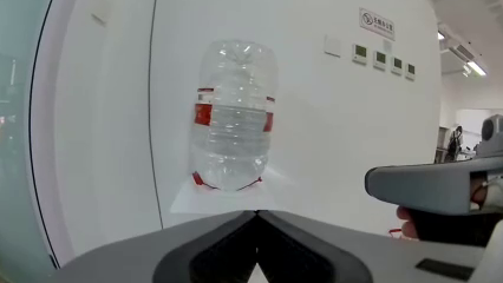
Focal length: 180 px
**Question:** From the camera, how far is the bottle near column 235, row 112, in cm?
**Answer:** ~46.5 centimeters.

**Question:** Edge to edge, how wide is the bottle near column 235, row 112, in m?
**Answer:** ~0.222 meters.

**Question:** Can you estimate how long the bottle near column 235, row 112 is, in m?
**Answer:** ~0.446 meters.

